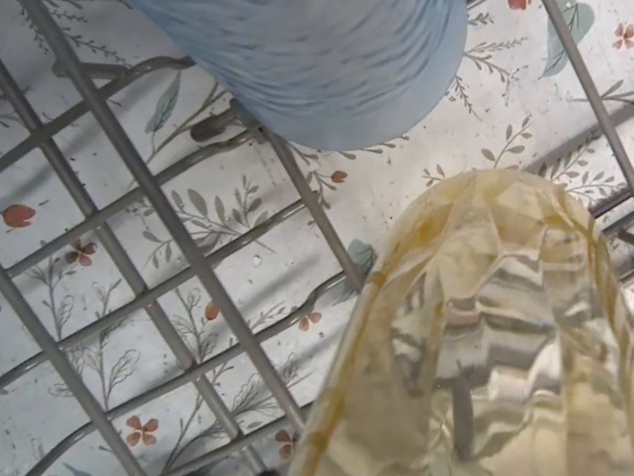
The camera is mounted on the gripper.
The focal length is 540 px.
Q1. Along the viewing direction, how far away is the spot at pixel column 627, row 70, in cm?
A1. 20.4 cm.

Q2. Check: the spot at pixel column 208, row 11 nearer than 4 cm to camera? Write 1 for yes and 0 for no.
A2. 0

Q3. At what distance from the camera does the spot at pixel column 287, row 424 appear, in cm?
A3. 25.8 cm.

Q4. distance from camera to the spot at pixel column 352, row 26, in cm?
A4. 11.3 cm.

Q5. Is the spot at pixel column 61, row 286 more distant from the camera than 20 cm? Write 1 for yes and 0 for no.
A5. 1

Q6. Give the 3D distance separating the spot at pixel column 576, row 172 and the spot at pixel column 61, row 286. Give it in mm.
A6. 219 mm.

